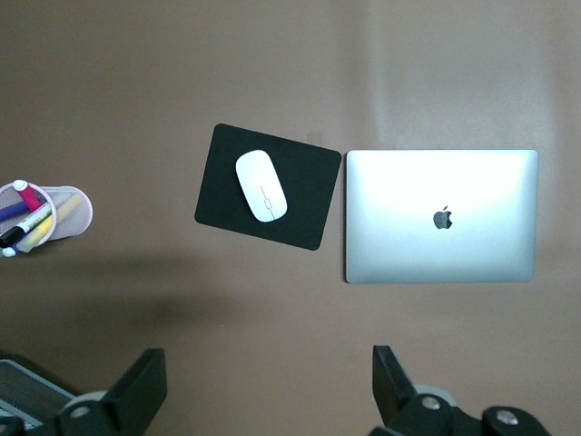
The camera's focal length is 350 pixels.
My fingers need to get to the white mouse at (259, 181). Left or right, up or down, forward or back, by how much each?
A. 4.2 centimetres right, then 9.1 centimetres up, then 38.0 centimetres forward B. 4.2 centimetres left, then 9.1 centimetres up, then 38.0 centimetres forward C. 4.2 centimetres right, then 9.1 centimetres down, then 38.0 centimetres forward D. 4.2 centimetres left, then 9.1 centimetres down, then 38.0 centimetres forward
B
